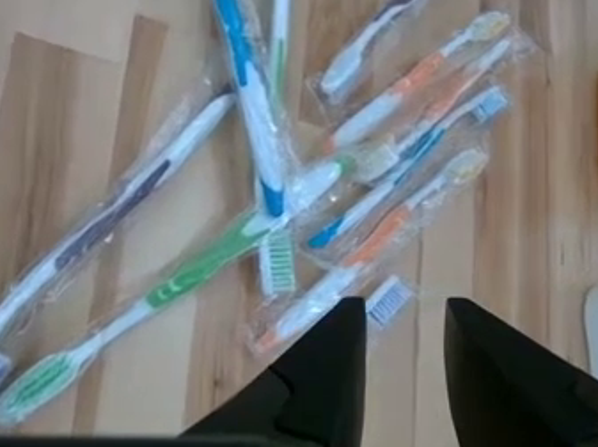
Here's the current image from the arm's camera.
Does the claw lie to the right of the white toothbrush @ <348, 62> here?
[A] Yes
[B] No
A
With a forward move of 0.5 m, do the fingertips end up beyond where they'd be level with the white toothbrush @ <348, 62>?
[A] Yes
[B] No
A
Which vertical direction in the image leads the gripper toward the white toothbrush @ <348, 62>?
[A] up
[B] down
A
